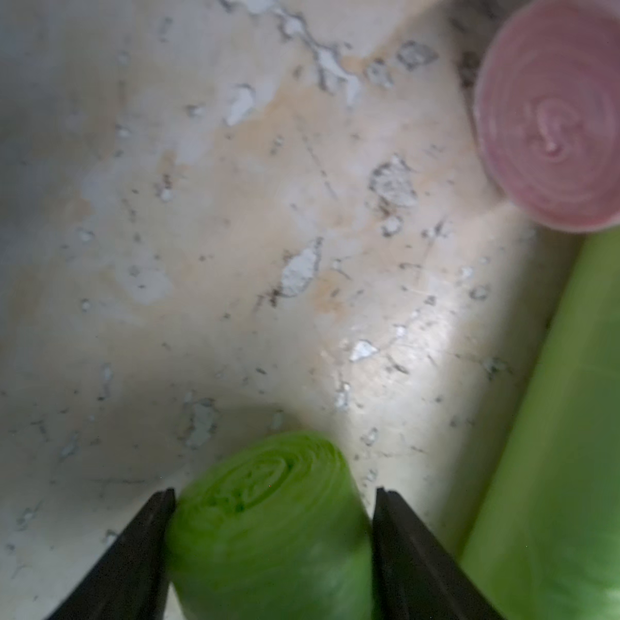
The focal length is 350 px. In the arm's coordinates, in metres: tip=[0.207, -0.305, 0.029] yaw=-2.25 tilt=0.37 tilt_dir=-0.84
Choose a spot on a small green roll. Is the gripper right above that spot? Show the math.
Small green roll: at (268, 542)
Where the gripper would land: (280, 508)
Gap right in the image ≈ -0.004 m
Gap up in the image ≈ 0.007 m (as if seen from straight overhead; perspective puts the point's pixel below the landing spot)
Image right, in the arm's axes = (cos(yaw), sin(yaw)) = (cos(-2.25), sin(-2.25)) = (-0.628, -0.778)
Image up, in the arm's axes = (-sin(yaw), cos(yaw)) = (0.778, -0.628)
Move = gap right × image right + gap up × image up = -0.004 × (-0.628, -0.778) + 0.007 × (0.778, -0.628) = (0.008, -0.001) m
New position = tip + move = (0.207, -0.305) + (0.008, -0.001) = (0.215, -0.306) m
Distance to move = √(0.008² + (-0.001)²) = 0.008 m
Lined up (within 0.02 m)? 0.008 < 0.02, so yes
